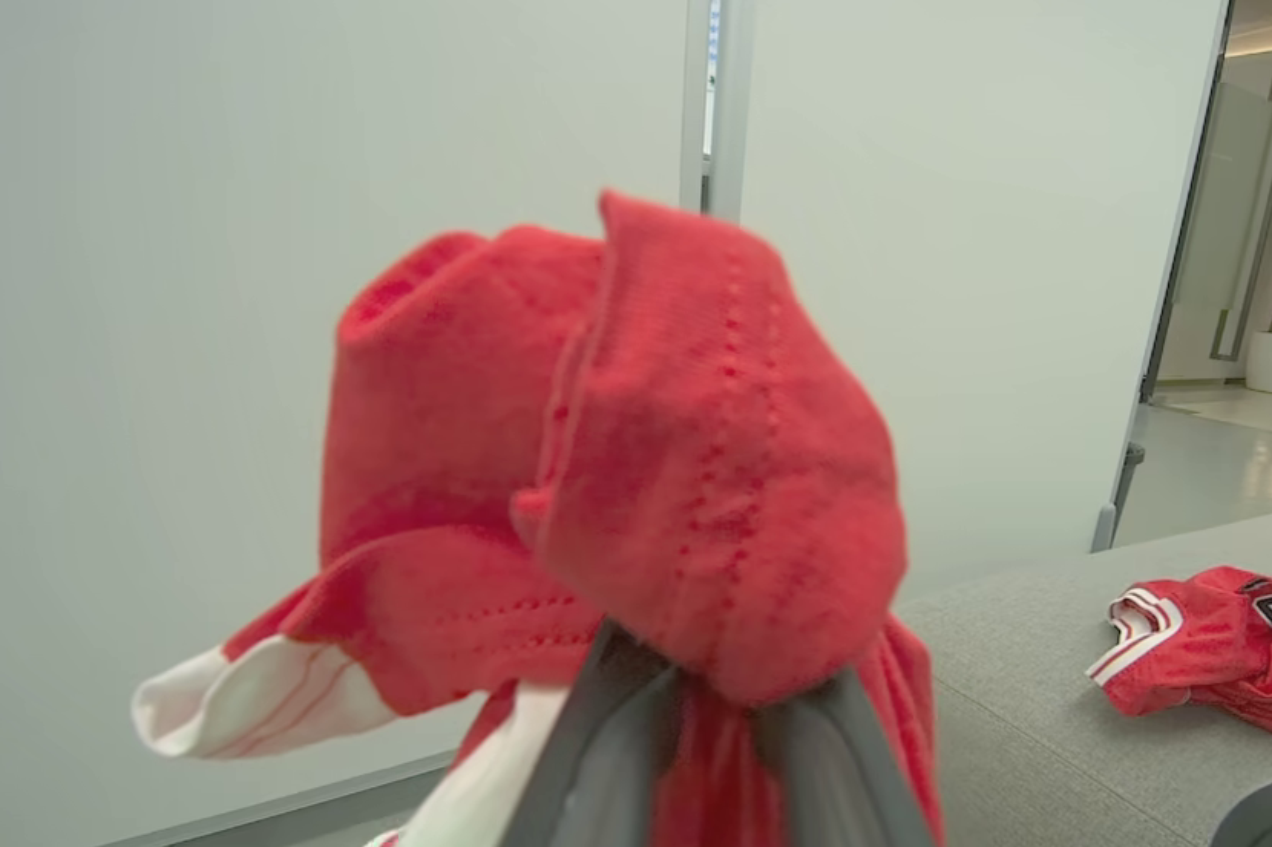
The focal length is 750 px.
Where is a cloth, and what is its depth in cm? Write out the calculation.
Location: (1234, 637)
Opposite edges: (1238, 715), (1262, 576)
Size in the image = sqrt((1262 - 1238)^2 + (715 - 576)^2) = 141 px
Actual size: about 9.7 cm
Depth = focal length * actual size / size in the image = 750 * 9.7 / 141 = 51.6 cm
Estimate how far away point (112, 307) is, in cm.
58.9
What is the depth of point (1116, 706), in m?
0.510
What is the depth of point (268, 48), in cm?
59.3
